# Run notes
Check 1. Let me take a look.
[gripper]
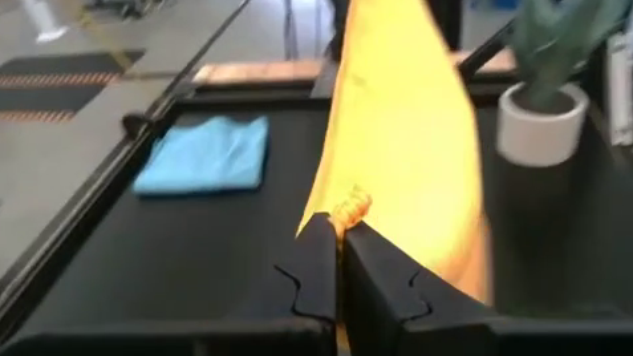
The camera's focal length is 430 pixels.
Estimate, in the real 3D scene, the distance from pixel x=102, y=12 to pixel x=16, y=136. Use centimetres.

226 cm.

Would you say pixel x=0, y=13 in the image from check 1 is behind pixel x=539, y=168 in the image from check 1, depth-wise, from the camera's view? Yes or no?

Yes.

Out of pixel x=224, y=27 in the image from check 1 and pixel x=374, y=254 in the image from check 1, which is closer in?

Pixel x=374, y=254 in the image from check 1.

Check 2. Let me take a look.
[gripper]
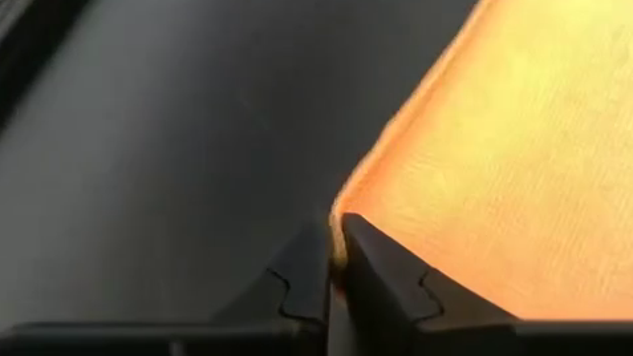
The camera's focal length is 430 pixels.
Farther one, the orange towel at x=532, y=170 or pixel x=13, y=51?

Pixel x=13, y=51.

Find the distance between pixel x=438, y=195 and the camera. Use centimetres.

13 cm.

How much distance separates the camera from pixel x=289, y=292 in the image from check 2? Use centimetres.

7 cm.

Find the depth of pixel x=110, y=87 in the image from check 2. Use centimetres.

20 cm.

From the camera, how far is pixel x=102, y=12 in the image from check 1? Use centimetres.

432 cm.

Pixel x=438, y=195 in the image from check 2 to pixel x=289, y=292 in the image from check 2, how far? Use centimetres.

8 cm.

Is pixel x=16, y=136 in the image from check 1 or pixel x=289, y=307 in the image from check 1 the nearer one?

Pixel x=289, y=307 in the image from check 1.

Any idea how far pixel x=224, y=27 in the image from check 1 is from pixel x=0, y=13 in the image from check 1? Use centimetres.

328 cm.

